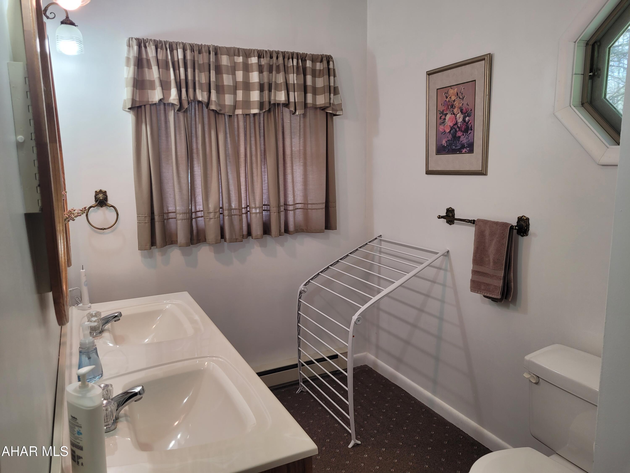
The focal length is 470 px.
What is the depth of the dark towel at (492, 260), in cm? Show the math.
Edge pixels: (497, 221), (490, 299)
True size ≈ 35.3 cm
Size in the image = sqrt((497 - 490)^2 + (299 - 221)^2) = 78 px
Distance = focal length * true size / size in the image = 470 * 35.3 / 78 = 212.7 cm
